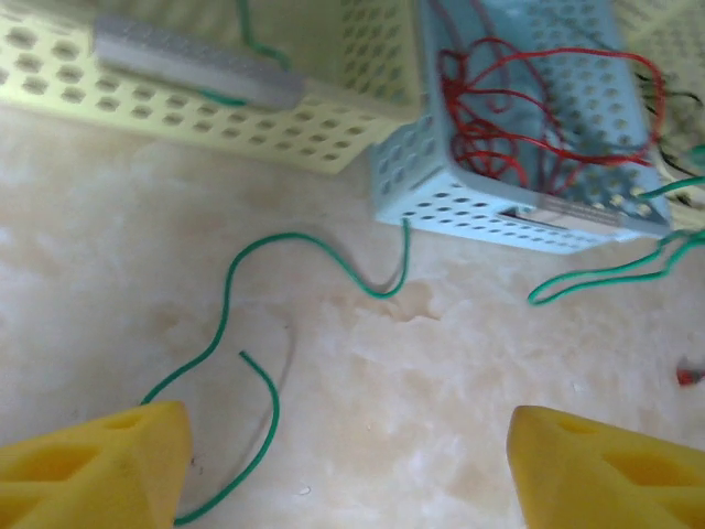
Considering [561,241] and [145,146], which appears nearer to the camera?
[145,146]

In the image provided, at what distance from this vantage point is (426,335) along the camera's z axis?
28.0 centimetres

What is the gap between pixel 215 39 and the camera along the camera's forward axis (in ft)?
0.883

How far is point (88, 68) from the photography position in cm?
17.8

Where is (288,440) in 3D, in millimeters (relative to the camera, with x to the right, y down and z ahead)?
(-29, 88, 220)

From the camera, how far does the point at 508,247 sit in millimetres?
341

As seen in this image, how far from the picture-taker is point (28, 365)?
181 mm

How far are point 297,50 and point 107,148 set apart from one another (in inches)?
5.74

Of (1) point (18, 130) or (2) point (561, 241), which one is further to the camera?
(2) point (561, 241)

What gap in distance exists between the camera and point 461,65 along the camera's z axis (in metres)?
0.374

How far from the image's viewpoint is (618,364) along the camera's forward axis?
362 millimetres

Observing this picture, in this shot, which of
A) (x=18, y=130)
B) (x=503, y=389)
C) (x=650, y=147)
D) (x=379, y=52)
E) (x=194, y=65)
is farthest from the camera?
(x=650, y=147)

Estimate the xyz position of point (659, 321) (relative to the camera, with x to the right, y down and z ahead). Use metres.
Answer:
(0.300, 0.051, 0.409)

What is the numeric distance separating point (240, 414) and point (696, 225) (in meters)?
0.492

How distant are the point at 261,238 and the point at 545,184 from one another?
0.871ft

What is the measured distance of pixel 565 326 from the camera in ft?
1.130

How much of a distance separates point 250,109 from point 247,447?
16.5cm
